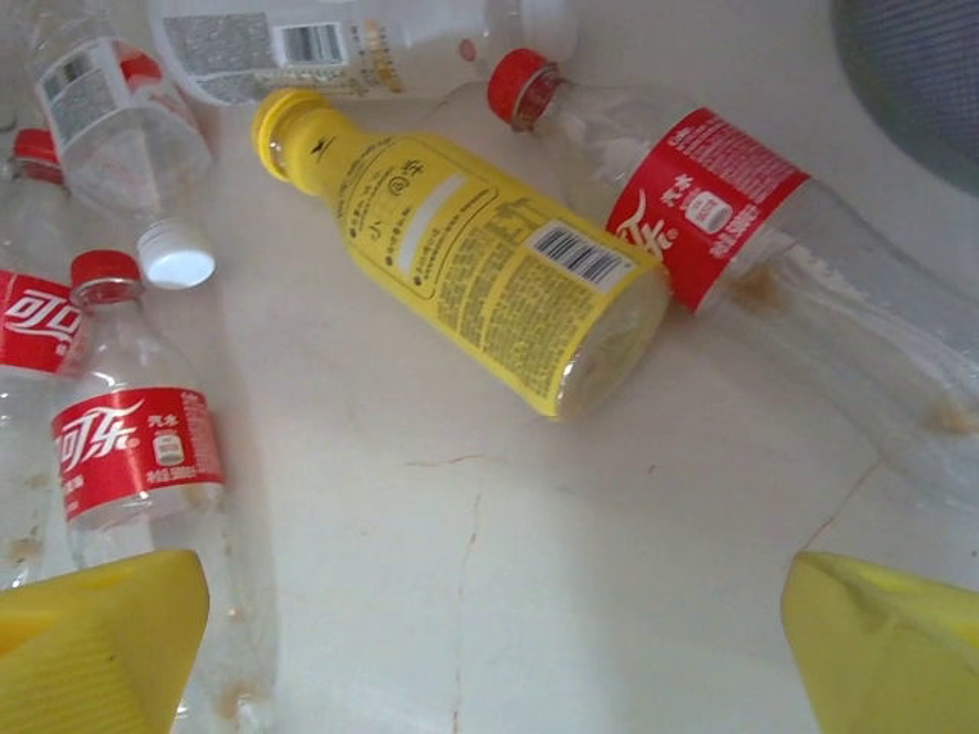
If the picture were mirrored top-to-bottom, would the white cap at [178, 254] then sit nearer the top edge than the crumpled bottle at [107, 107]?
Yes.
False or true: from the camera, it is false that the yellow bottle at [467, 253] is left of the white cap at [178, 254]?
True.
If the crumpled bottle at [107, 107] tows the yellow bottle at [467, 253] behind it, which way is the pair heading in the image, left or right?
Left.
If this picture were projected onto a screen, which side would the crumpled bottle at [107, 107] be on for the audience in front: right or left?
Left.
